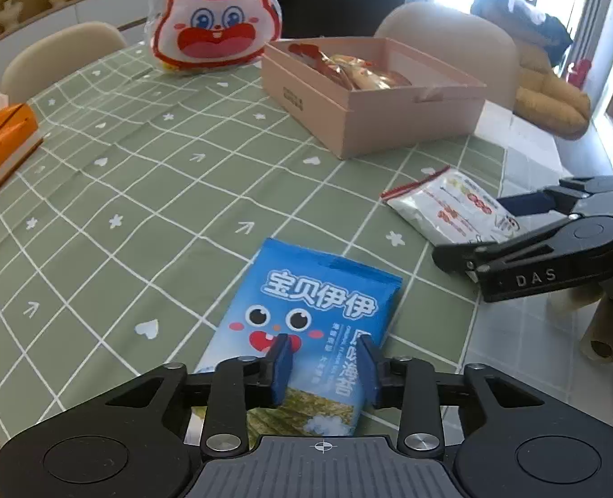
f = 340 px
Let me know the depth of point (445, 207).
It's about 24 centimetres away.
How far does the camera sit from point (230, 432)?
Roughly 6 centimetres.
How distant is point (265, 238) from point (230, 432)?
Just about 18 centimetres.
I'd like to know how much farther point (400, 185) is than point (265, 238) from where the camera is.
Around 4 centimetres, I think.
